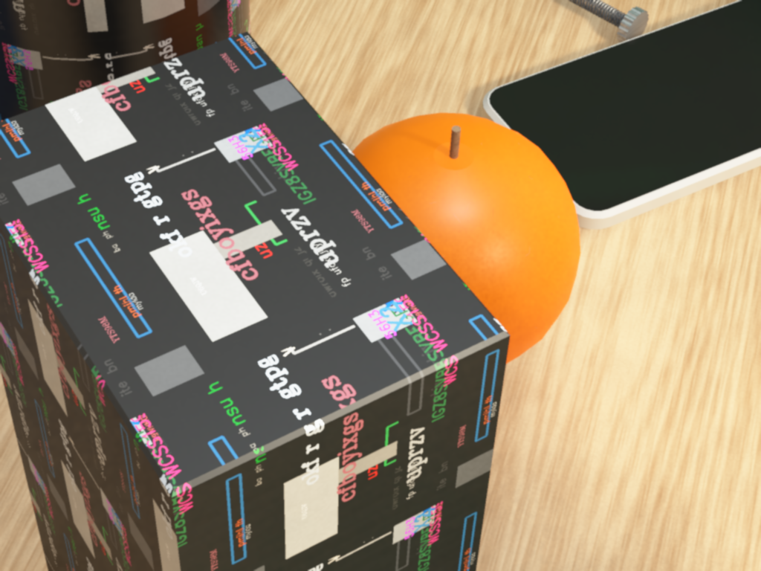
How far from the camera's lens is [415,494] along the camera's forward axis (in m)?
0.295

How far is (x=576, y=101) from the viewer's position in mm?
550

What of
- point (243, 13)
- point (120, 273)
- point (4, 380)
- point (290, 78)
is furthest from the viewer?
point (290, 78)

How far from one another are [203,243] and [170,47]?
0.158m

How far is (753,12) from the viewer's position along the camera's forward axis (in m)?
0.585

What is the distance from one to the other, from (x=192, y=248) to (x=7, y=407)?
201 millimetres

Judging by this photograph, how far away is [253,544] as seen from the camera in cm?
27.4

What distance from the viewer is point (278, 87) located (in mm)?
314

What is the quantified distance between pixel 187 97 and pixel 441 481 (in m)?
0.090

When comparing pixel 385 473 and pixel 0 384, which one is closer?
pixel 385 473

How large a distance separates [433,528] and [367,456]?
3.9 cm

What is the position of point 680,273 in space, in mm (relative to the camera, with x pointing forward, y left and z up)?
(509, -96, 4)

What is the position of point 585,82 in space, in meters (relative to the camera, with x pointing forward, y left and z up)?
(0.556, -0.072, 0.071)

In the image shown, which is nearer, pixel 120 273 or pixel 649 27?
pixel 120 273

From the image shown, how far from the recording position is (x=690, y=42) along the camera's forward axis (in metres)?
0.573

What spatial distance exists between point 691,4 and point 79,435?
0.373m

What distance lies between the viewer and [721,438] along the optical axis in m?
0.466

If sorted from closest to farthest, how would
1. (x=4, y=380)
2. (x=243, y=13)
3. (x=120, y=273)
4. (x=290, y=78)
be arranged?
(x=120, y=273) → (x=4, y=380) → (x=243, y=13) → (x=290, y=78)

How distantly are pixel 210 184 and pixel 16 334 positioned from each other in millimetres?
55

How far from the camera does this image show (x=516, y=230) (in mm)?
431

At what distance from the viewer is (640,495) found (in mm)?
452

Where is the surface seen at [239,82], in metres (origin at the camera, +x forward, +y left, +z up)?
(0.314, 0.028, 0.040)
